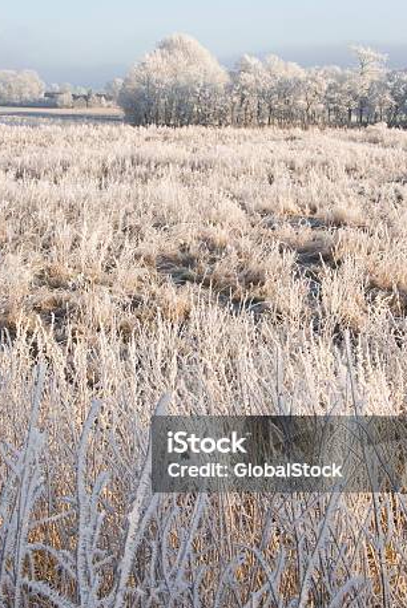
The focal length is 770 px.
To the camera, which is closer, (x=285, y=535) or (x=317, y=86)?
(x=285, y=535)

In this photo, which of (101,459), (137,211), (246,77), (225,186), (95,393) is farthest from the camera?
(246,77)

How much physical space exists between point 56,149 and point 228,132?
35.6ft

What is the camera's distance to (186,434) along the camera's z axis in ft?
7.55

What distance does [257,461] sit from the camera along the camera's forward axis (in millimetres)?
2403

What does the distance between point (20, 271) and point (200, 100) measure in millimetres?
50829

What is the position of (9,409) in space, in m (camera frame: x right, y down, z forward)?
(-0.71, 0.39, 2.82)

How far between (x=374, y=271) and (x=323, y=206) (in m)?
3.54

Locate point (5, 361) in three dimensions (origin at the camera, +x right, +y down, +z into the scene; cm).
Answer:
(-82, 24, 320)

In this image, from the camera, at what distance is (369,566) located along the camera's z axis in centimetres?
201

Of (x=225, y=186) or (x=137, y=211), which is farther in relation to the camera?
(x=225, y=186)

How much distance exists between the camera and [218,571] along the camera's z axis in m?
1.97

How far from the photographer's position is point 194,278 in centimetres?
666

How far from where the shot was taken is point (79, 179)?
11.0 metres

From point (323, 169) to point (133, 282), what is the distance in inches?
326

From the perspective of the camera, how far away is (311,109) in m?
61.0

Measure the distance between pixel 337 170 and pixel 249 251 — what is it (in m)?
6.81

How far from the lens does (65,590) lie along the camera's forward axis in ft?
6.76

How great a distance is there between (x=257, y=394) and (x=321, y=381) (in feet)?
1.03

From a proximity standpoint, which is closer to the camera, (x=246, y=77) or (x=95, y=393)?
(x=95, y=393)

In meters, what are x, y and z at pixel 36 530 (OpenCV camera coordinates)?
(-0.50, 0.68, 2.30)

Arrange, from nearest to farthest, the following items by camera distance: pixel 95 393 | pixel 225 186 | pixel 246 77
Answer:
pixel 95 393 < pixel 225 186 < pixel 246 77

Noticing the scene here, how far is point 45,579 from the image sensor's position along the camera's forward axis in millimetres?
2142
